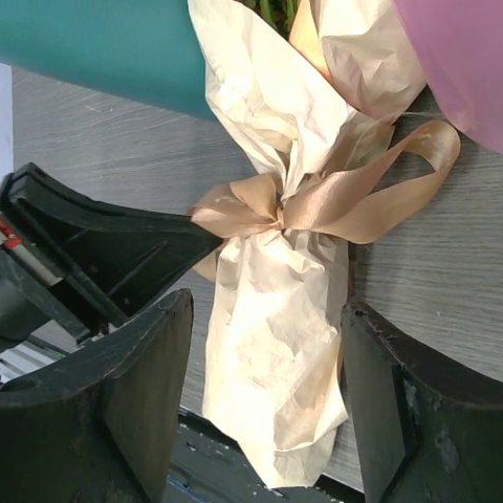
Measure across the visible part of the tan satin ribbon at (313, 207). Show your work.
Physical size ≈ 13.6 cm
Edge pixels: (219, 236), (451, 166)
Apparent size = √((451 - 219)² + (236 - 166)²) = 242 px
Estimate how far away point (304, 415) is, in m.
0.265
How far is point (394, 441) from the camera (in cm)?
8.1
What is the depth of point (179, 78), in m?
0.288
